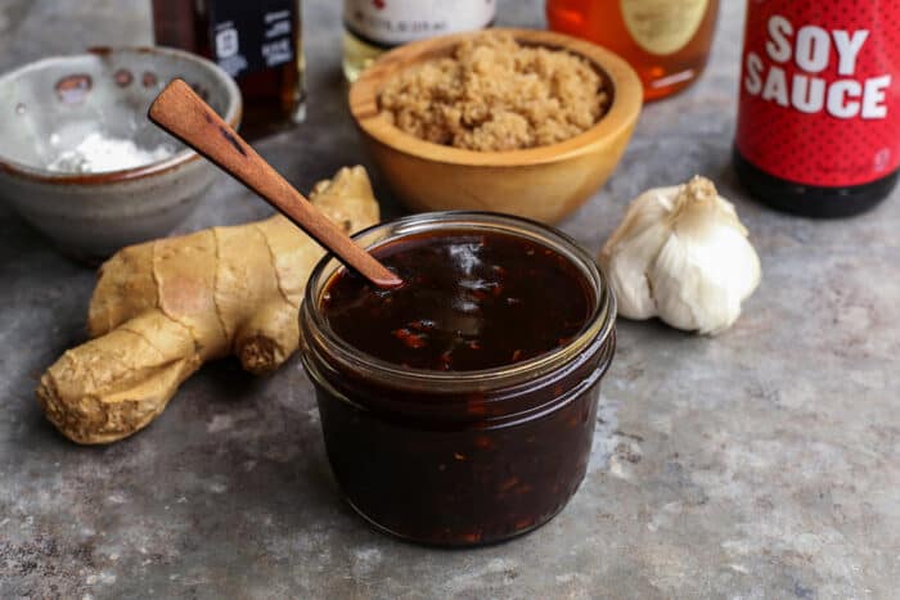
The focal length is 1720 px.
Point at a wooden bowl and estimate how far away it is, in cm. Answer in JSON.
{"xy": [499, 171], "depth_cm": 59.2}
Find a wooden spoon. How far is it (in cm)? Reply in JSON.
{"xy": [257, 175], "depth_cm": 48.8}
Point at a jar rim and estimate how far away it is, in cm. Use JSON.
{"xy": [481, 375], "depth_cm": 46.6}
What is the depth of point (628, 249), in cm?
58.7
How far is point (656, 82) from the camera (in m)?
0.737
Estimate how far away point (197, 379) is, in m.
0.573
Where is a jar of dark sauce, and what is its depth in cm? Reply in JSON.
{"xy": [459, 374], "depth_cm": 46.6}
